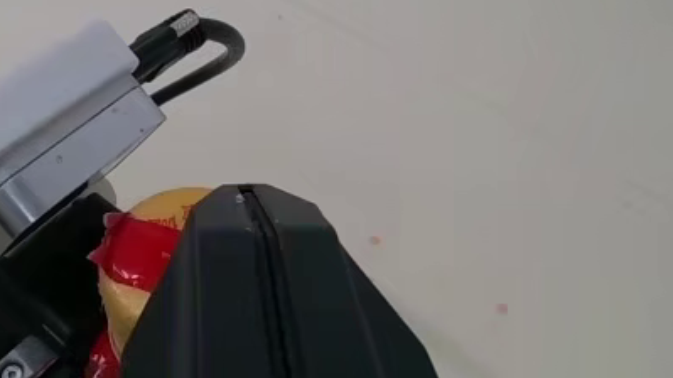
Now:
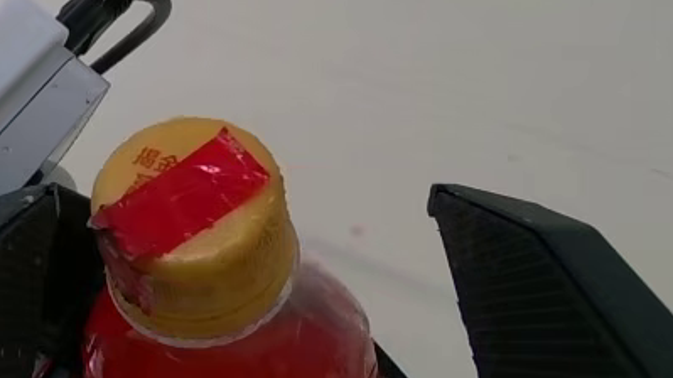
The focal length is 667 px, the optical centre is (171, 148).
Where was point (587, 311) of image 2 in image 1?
on the gripper
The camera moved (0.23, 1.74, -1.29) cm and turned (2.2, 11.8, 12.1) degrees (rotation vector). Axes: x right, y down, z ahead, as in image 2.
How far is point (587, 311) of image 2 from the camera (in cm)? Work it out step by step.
Same point in image 1: it moves with the camera, so can't triangulate
Estimated depth ≈ 6.7 cm
